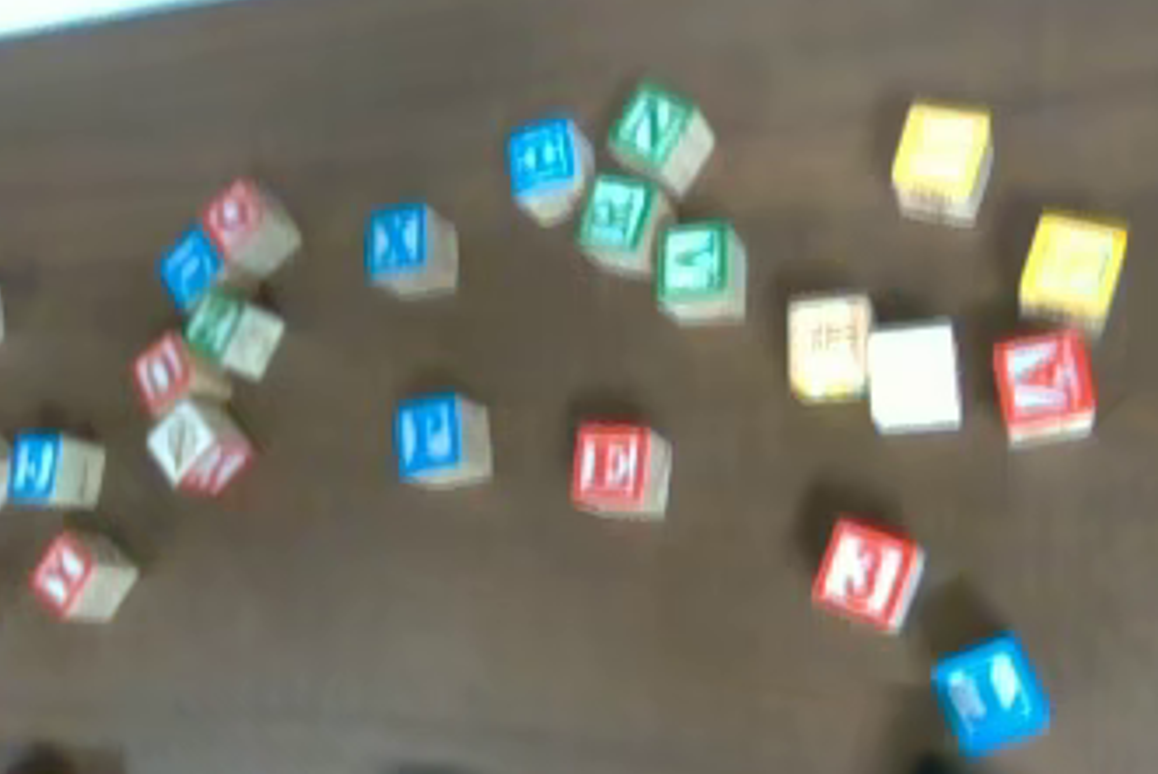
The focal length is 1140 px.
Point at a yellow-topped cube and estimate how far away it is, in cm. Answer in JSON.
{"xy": [1068, 278], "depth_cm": 40.7}
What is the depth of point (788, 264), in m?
0.476
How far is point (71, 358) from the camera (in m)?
0.608
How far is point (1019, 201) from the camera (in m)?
0.448
